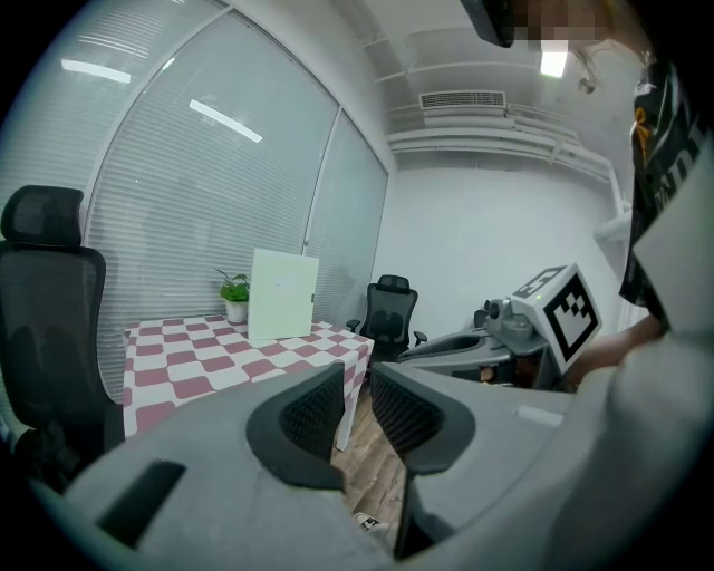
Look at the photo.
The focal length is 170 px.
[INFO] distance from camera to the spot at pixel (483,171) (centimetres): 165.9
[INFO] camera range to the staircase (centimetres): Not in view.
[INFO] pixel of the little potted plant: (234,296)
